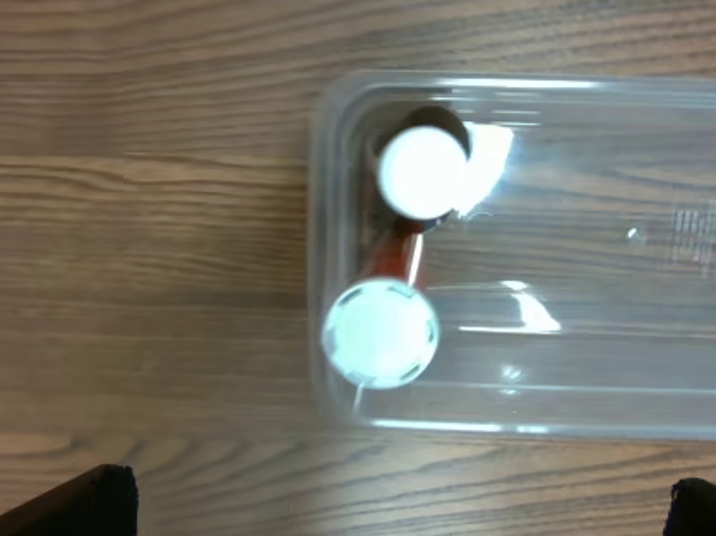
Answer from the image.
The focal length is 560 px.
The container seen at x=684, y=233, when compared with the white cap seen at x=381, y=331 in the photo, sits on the right.
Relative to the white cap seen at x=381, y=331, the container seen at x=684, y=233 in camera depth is farther.
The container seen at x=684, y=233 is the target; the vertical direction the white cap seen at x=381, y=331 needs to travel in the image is up.
